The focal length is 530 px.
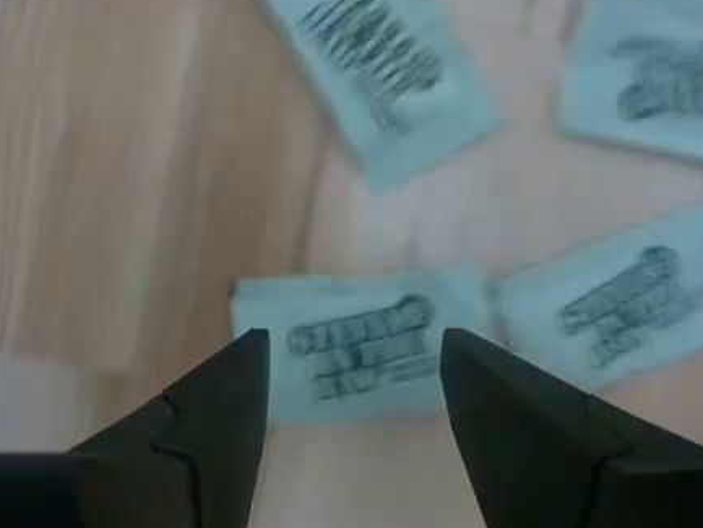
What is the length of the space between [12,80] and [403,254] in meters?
0.099

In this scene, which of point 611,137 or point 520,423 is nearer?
point 520,423

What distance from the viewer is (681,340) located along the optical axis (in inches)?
5.54

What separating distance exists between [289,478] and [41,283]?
7.5 cm

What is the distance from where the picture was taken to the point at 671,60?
0.448 ft

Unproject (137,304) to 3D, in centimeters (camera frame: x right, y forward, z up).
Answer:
(-5.0, 12.0, -1.0)

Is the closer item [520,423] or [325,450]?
[520,423]

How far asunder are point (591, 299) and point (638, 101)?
50 mm

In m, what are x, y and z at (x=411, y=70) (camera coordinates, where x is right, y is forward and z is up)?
(0.014, 0.126, 0.046)

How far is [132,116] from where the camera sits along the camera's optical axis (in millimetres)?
117

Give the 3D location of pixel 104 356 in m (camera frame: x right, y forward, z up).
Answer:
(-0.058, 0.119, -0.022)

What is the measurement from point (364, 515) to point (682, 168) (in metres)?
0.118

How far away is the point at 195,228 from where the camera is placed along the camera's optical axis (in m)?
0.121

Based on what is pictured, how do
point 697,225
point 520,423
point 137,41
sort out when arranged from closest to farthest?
point 520,423 → point 137,41 → point 697,225

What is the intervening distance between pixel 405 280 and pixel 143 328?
0.063 m

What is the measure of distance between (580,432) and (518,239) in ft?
0.244

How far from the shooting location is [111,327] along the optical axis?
11.9cm

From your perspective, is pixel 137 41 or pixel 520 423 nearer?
pixel 520 423

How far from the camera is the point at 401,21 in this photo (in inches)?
4.93

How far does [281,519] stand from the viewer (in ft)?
0.418

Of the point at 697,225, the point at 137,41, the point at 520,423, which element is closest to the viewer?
the point at 520,423

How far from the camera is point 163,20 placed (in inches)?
4.62

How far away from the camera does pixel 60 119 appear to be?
0.377 ft
